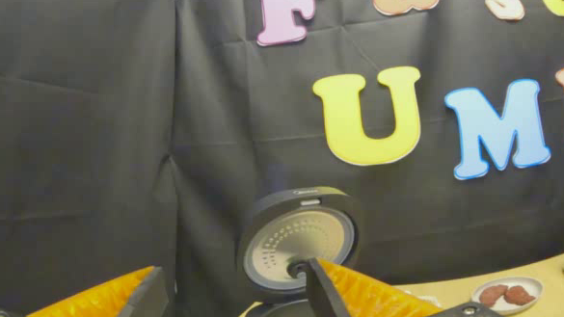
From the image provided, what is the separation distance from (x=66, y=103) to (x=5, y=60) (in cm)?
23.6

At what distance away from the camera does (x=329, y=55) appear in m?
0.978

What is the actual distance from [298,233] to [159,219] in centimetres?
62.8

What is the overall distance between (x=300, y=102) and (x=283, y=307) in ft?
2.325

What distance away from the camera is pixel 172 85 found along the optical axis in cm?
109.2

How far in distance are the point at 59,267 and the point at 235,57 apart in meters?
0.978

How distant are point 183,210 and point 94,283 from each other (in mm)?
442

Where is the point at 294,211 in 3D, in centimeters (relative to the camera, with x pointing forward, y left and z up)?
(49.3, -2.2, -9.8)

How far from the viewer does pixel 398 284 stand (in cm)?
89.0

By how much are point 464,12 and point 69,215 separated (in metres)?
1.470

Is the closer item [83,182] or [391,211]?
[83,182]

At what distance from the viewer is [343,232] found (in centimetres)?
54.8

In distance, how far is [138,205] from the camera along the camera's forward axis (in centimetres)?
90.0

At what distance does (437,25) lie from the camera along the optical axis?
884mm

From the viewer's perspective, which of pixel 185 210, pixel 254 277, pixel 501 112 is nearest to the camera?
pixel 254 277

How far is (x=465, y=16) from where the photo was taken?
2.808ft

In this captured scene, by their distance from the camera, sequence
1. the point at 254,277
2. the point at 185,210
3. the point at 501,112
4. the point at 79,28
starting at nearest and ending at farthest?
the point at 254,277 → the point at 79,28 → the point at 501,112 → the point at 185,210

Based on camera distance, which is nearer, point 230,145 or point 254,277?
point 254,277

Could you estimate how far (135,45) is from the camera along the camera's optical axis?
3.118ft

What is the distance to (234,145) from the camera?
40.19 inches

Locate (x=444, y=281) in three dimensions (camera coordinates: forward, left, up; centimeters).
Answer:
(78.5, -50.7, -44.5)

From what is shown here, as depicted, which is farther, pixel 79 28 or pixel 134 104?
pixel 134 104

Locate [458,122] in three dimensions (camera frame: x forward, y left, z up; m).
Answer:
(0.863, -0.565, 0.103)
